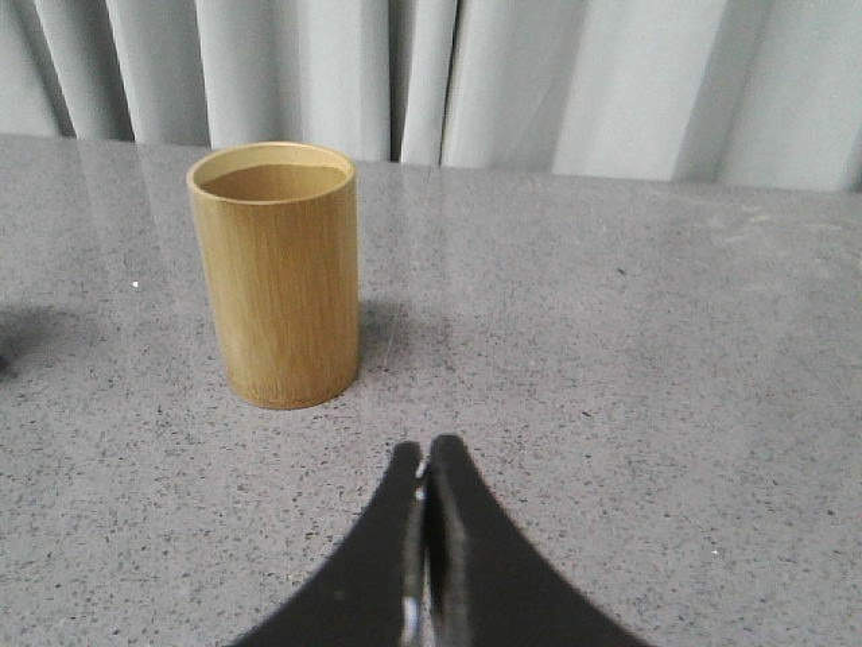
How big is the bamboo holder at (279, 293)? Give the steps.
Physical size ≈ 14.6 cm
Edge pixels: (269, 143), (280, 408)
Size in pixels = √((280 - 269)² + (408 - 143)²) = 265 px
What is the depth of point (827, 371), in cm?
42.5
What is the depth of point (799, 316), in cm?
47.7
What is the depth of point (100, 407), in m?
0.371
